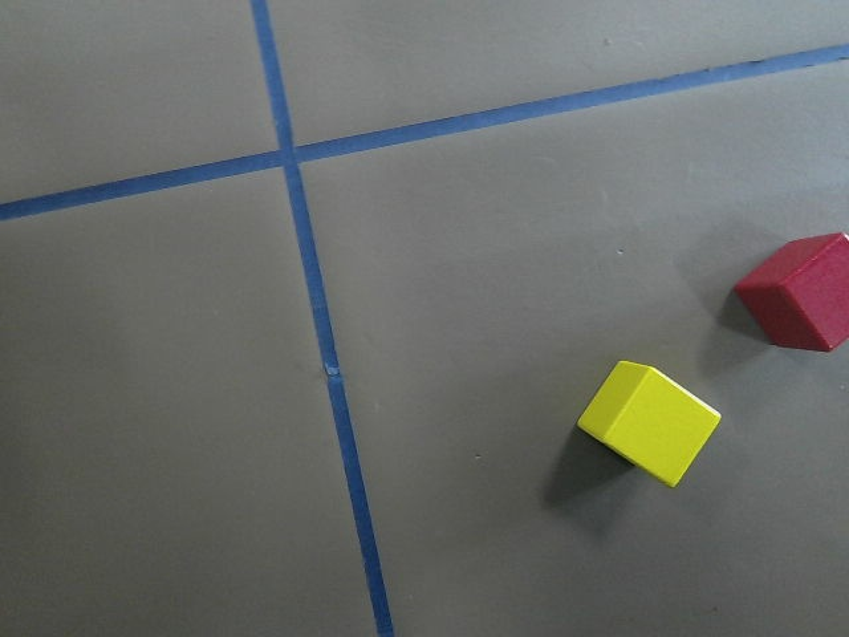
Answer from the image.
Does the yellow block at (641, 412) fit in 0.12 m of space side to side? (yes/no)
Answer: Yes.
